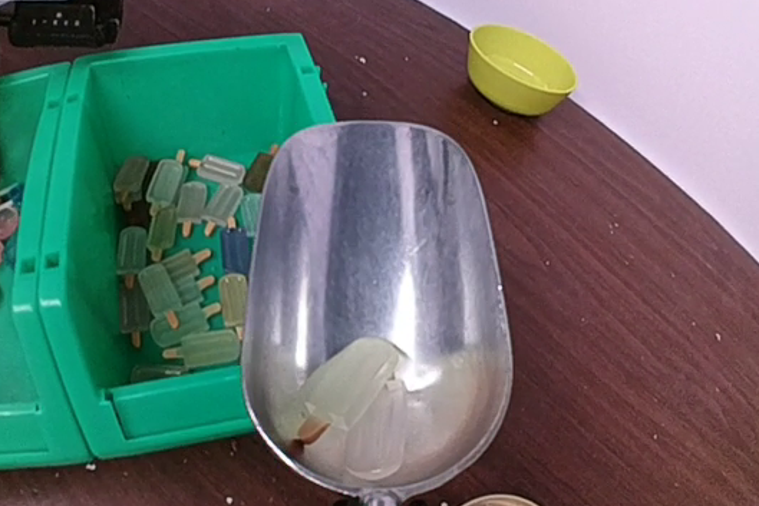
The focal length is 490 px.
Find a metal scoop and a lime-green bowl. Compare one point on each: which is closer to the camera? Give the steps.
Metal scoop: pixel (373, 248), depth ~ 12.9 cm
Lime-green bowl: pixel (520, 55), depth ~ 46.1 cm
Comparison: 12.9 < 46.1
Closer: metal scoop
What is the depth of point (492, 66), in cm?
39.1
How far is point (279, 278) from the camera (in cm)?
11.6
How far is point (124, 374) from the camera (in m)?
0.18
